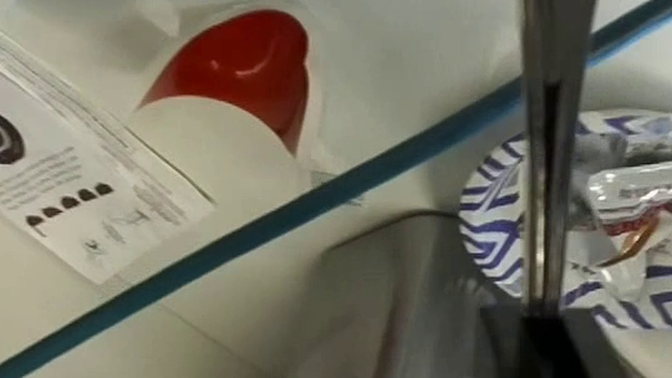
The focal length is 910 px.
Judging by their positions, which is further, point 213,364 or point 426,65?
point 213,364

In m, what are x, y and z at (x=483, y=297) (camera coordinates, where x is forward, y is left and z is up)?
(0.465, -0.076, -0.056)

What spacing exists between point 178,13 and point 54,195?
0.557 feet

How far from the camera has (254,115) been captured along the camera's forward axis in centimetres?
44.4

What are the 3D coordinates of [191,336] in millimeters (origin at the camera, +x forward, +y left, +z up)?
(633, 101, -103)

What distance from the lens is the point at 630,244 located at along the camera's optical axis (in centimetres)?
41.3

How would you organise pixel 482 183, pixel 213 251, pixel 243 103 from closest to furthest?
pixel 213 251, pixel 482 183, pixel 243 103

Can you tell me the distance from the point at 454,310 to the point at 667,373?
0.565 ft

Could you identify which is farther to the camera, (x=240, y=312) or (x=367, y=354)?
(x=240, y=312)

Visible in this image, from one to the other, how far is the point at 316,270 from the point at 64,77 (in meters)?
0.179

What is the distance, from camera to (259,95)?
16.66 inches

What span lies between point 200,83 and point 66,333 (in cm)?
15.3

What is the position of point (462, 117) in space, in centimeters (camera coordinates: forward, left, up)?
(27.6, -3.8, 2.1)

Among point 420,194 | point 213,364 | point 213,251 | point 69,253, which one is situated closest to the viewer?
point 213,251

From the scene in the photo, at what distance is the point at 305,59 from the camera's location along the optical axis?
412mm

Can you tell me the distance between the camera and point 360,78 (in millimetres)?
424

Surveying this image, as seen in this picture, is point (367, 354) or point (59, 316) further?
point (59, 316)

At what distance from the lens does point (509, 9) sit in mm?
376

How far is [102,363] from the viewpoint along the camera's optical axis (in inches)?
22.99

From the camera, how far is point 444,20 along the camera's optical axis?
1.272 ft

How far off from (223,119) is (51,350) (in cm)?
17.5

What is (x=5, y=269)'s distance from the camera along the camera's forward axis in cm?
56.4

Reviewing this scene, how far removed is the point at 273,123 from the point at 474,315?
14.0 cm
